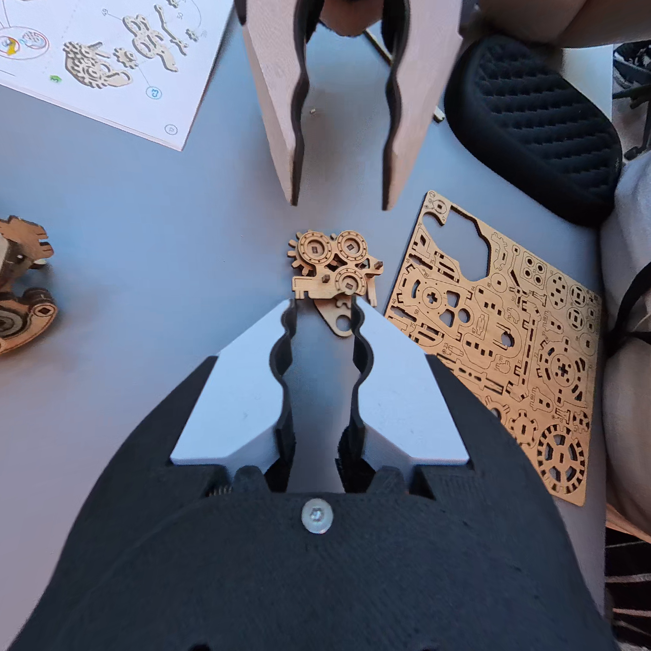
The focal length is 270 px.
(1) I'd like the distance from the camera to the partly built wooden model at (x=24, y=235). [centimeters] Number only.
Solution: 10.0
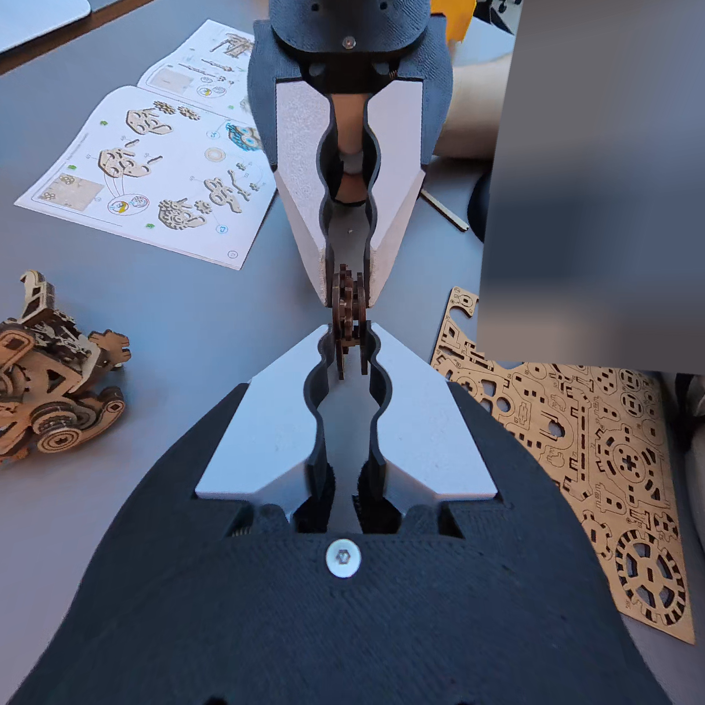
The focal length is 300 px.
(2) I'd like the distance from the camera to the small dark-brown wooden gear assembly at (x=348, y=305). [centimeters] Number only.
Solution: 14.3
